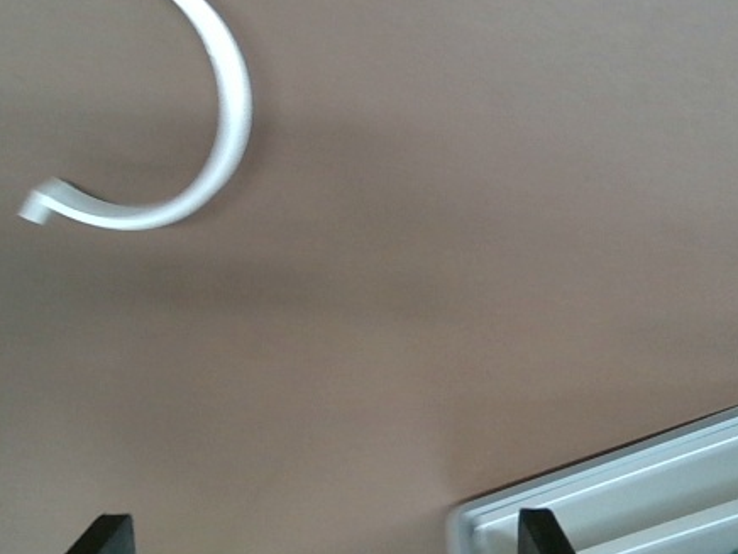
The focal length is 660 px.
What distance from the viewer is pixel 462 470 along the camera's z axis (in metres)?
0.489

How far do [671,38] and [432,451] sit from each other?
1.031ft

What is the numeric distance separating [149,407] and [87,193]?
0.534 feet

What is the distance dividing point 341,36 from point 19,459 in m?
0.403

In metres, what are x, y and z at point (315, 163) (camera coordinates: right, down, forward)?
(-0.033, -0.071, 0.412)

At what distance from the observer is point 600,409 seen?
1.519ft

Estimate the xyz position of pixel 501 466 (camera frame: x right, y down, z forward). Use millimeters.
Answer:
(98, 141, 485)

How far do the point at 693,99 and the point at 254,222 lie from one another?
279 millimetres

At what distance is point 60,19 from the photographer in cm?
39.0

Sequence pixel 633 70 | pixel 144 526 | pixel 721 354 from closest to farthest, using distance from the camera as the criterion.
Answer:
pixel 633 70
pixel 721 354
pixel 144 526

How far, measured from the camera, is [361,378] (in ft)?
1.528

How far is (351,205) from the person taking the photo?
1.381ft

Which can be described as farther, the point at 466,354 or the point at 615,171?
the point at 466,354

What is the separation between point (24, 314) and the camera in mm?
463

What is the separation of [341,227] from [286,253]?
41 mm

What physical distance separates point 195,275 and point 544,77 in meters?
0.257

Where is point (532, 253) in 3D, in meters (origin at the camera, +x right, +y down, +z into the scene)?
(0.106, -0.015, 0.425)

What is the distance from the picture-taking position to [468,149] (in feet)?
1.325

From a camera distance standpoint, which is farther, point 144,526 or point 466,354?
point 144,526

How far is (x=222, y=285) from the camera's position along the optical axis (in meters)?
0.446

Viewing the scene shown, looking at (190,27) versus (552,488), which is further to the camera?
(552,488)

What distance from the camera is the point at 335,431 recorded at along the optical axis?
1.584ft

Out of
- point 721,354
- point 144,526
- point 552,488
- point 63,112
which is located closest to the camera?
point 63,112
